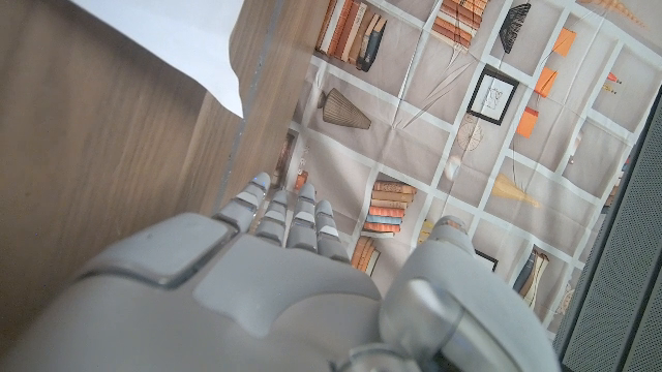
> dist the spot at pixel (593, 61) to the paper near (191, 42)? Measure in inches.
Approximately 34.4 inches.
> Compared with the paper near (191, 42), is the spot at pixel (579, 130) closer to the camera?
no
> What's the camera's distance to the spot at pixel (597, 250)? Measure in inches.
Its depth is about 45.0 inches.
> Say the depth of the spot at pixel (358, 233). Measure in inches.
Close to 22.8 inches.
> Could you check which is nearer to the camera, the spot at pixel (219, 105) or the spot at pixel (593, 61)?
That's the spot at pixel (219, 105).
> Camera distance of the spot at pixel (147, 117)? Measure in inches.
Estimated at 5.4 inches.
